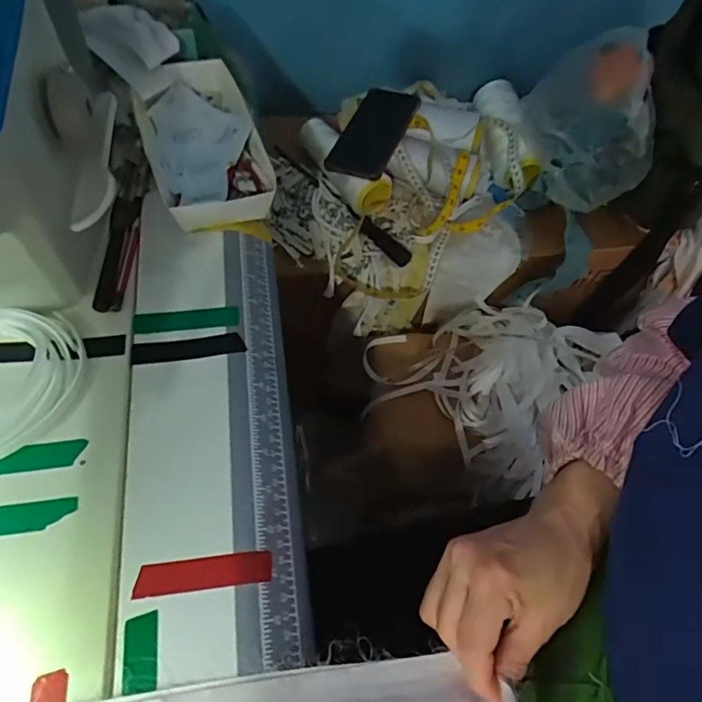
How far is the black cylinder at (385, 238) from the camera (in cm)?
65.7
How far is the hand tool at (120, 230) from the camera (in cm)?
42.4
